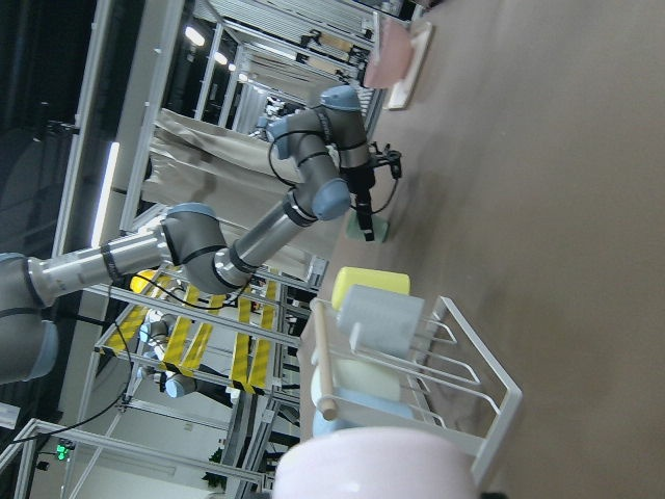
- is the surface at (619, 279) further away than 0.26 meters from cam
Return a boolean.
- true
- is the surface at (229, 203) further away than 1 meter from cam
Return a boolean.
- true
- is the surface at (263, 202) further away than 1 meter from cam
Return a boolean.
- true
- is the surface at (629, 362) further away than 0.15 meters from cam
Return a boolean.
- true
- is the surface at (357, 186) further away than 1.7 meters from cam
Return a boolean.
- false
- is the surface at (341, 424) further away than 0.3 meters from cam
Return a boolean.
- true
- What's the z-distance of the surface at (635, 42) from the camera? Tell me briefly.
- 0.436 meters, roughly.
